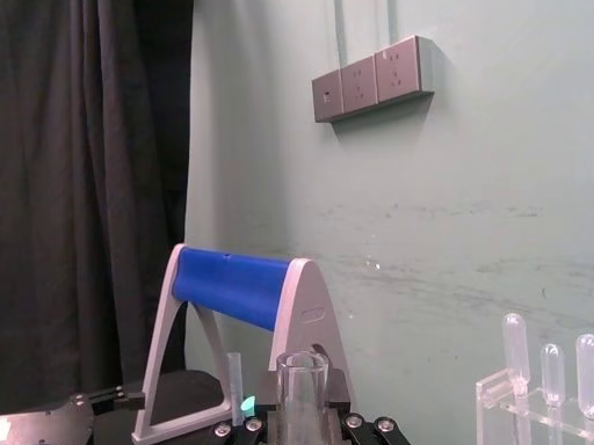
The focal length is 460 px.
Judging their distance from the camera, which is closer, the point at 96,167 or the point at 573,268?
the point at 573,268

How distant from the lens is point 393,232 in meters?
0.825

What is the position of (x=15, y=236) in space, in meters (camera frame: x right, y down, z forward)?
(-0.728, 0.038, 1.137)

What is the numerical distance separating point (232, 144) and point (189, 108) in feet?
0.626

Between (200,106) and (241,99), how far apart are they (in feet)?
0.837

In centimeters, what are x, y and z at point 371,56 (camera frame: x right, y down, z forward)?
(12.6, -28.3, 78.2)

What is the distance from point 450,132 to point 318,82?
0.986 ft

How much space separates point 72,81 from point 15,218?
383 millimetres

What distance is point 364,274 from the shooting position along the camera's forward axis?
889 millimetres

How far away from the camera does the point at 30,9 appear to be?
114.0 cm

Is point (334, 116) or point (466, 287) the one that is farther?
point (334, 116)

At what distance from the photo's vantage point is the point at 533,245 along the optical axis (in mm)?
632

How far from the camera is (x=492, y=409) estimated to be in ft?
1.111

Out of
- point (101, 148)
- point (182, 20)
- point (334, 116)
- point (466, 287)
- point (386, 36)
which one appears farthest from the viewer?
point (182, 20)

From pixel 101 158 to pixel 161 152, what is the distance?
21.6 centimetres

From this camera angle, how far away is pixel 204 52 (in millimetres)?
1361

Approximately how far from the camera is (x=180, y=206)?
128.4 centimetres

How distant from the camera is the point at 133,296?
971mm

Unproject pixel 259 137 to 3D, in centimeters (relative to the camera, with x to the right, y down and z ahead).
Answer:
(-9.6, -21.5, 115.2)

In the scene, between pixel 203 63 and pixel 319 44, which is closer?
pixel 319 44

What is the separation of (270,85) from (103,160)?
0.432 metres

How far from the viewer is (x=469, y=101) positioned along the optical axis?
0.692 m

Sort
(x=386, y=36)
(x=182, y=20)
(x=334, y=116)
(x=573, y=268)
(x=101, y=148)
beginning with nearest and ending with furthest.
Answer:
(x=573, y=268) → (x=386, y=36) → (x=334, y=116) → (x=101, y=148) → (x=182, y=20)
